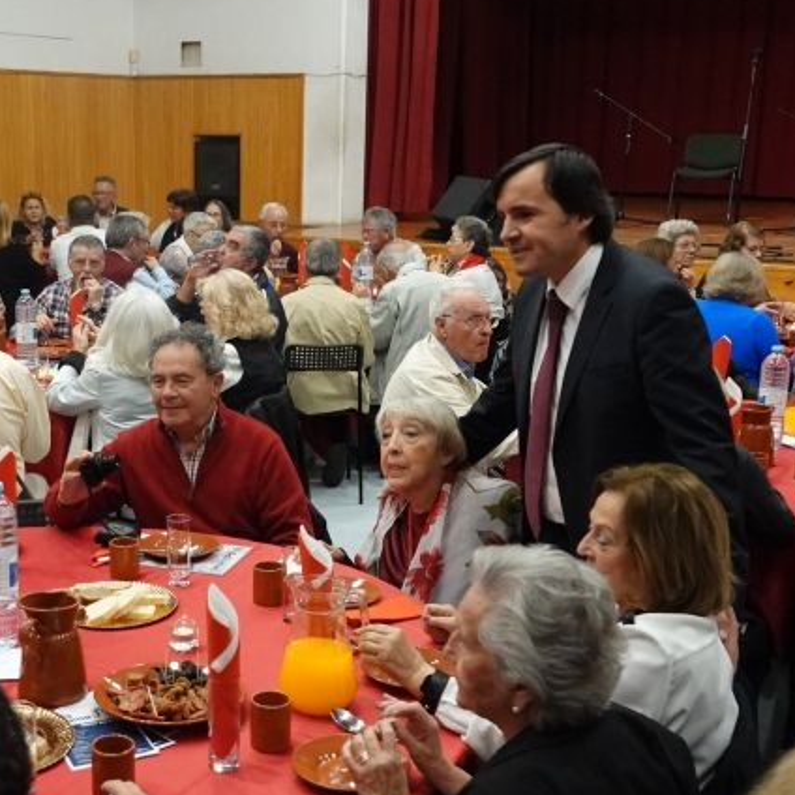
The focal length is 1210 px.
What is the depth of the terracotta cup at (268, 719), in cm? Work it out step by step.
Endpoints: (270, 690), (270, 754)
Actual size ≈ 12.0 cm
Apparent size = 754 - 690 = 64 px
Distance from the camera = focal length × actual size / apparent size = 1210 × 12.0 / 64 = 226.9 cm
